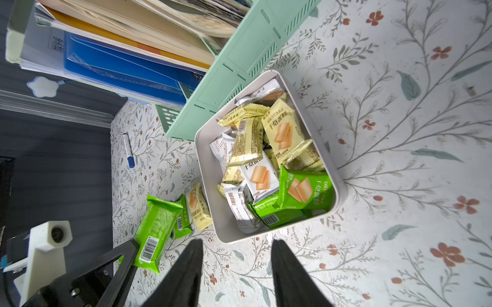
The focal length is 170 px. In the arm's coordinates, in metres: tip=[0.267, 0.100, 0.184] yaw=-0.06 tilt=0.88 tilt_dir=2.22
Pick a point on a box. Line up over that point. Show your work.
Box: at (229, 234)
Going straight down, the gripper lands at: (315, 211)
Error right in the picture ≈ -0.126 m
Error up in the picture ≈ -0.045 m
Picture right, in the arm's axes = (cos(yaw), sin(yaw)) = (cos(-0.06), sin(-0.06)) = (0.998, -0.060)
Picture up, in the arm's axes = (-sin(yaw), cos(yaw)) = (0.060, 0.998)
Move = error right × picture right + error up × picture up = -0.126 × (0.998, -0.060) + (-0.045) × (0.060, 0.998) = (-0.128, -0.037) m
New position = tip + move = (0.267, 0.100) + (-0.128, -0.037) = (0.139, 0.063) m
Distance to move = √((-0.128)² + (-0.037)²) = 0.133 m
Lined up to begin with (within 0.02 m)? 0.133 ≥ 0.02, so no
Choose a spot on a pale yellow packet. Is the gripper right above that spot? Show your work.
Pale yellow packet: at (252, 110)
Going straight down, the gripper lands at: (315, 211)
Error right in the picture ≈ -0.071 m
Error up in the picture ≈ 0.128 m
Picture right, in the arm's axes = (cos(yaw), sin(yaw)) = (cos(-0.06), sin(-0.06)) = (0.998, -0.060)
Picture up, in the arm's axes = (-sin(yaw), cos(yaw)) = (0.060, 0.998)
Move = error right × picture right + error up × picture up = -0.071 × (0.998, -0.060) + 0.128 × (0.060, 0.998) = (-0.063, 0.132) m
New position = tip + move = (0.267, 0.100) + (-0.063, 0.132) = (0.204, 0.232) m
Distance to move = √((-0.063)² + 0.132²) = 0.146 m
Lined up (within 0.02 m)? 0.146 ≥ 0.02, so no
